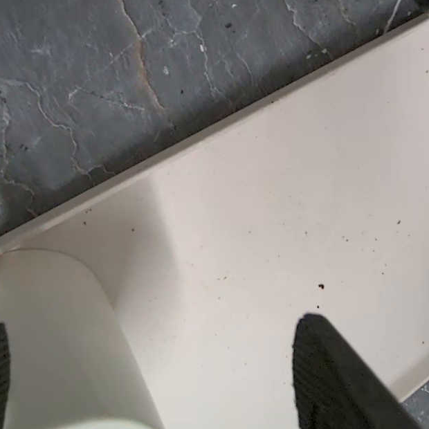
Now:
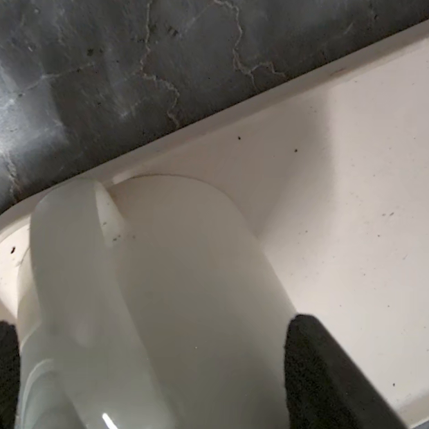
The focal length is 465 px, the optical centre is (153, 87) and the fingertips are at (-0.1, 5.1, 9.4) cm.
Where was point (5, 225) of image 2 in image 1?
out of view
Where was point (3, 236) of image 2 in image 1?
out of view
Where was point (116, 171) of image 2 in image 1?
out of view
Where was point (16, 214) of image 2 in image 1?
out of view
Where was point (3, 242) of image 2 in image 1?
out of view
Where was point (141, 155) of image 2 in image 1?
[6, 238]
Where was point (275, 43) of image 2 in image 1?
[103, 151]
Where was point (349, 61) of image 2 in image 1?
[154, 159]
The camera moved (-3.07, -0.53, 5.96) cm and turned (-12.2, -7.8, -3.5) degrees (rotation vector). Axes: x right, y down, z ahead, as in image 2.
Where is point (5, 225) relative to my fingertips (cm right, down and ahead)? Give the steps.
Match in image 1: out of view, so can't triangulate
Depth by eye ≈ 12.8 cm
Right of the camera ≈ -4.1 cm
Down from the camera ≈ 3.6 cm
Offset = (right, down, depth) - fingertips = (-4.1, 3.6, 12.8) - (-0.1, 5.1, 9.4) = (-4.0, -1.5, 3.4) cm
Is that point where the fingertips would close? no
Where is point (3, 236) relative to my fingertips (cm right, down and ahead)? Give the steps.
Match in image 1: out of view, so can't triangulate
Depth by eye ≈ 12.7 cm
Right of the camera ≈ -4.1 cm
Down from the camera ≈ 3.8 cm
Offset = (right, down, depth) - fingertips = (-4.1, 3.8, 12.7) - (-0.1, 5.1, 9.4) = (-4.0, -1.3, 3.3) cm
Is that point where the fingertips would close? no
